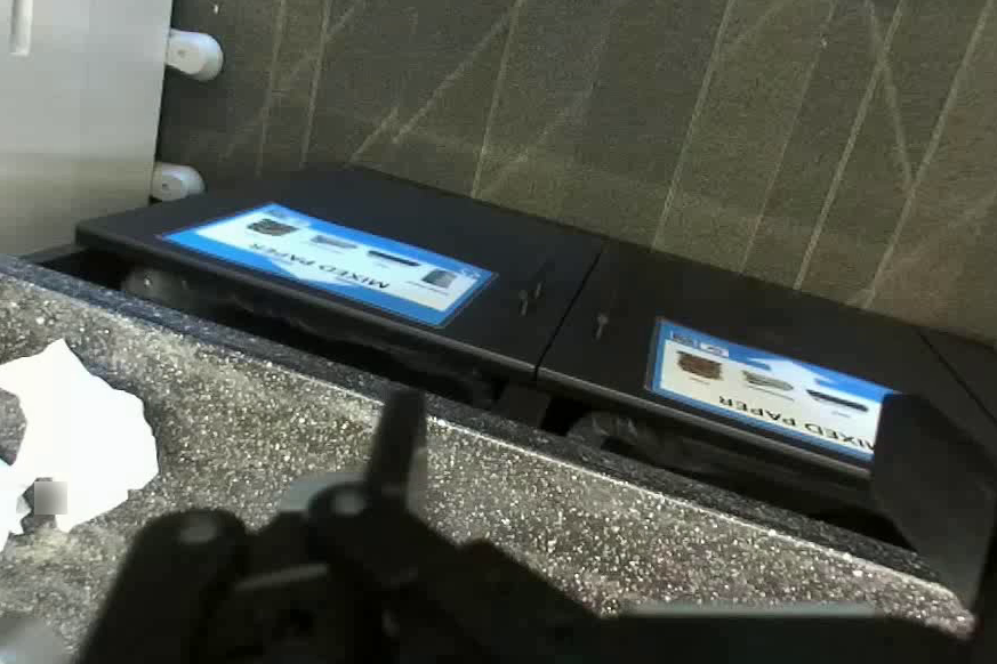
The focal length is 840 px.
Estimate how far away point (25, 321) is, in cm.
60.6
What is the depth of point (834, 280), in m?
1.297
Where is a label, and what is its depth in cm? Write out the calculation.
Pixel: (386, 274)
Edges: (216, 221), (469, 301)
Apparent span = sqrt((469 - 216)^2 + (301 - 221)^2) = 265 px
Real span ≈ 28.4 cm
Distance from the camera = focal length * real span / apparent span = 840 * 28.4 / 265 = 90.0 cm
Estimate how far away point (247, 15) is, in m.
1.397
